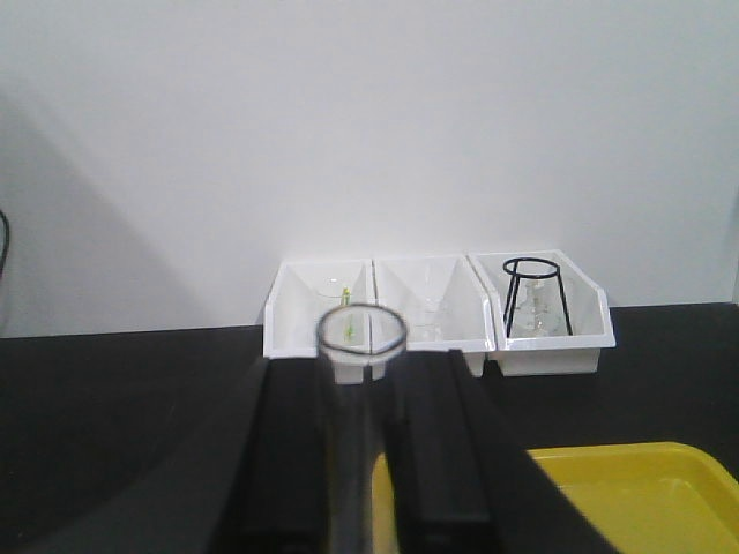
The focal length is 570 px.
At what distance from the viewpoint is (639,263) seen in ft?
3.195

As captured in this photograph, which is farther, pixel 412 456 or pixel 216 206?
pixel 216 206

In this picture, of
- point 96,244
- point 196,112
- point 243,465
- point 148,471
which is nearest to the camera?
point 243,465

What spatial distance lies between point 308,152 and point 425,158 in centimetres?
18.5

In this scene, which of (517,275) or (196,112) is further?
(196,112)

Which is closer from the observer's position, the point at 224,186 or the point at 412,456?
the point at 412,456

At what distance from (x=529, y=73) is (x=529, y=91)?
2.7 centimetres

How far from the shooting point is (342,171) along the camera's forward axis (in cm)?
91.0

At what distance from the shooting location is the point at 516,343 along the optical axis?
76.3 centimetres

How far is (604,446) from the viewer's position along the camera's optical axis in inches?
23.74

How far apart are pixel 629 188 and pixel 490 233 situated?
0.763ft

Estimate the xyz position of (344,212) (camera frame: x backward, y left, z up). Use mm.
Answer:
(-932, 21, 67)

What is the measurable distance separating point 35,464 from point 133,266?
1.193 feet

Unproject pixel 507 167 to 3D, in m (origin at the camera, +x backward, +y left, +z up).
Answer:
(-0.914, -0.241, 0.137)

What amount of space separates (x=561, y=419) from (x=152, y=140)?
27.82 inches

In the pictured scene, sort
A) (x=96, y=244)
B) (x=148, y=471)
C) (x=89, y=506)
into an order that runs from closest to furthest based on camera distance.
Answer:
1. (x=89, y=506)
2. (x=148, y=471)
3. (x=96, y=244)

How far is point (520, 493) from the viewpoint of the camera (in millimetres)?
75

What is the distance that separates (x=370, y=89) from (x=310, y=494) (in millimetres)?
840

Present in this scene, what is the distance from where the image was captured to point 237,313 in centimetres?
98.5

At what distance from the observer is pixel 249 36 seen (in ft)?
2.755

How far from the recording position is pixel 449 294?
94.6cm

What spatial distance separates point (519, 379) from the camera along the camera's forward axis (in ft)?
2.598

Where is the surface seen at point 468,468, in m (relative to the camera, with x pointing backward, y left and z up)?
(-0.080, -0.015, -0.030)
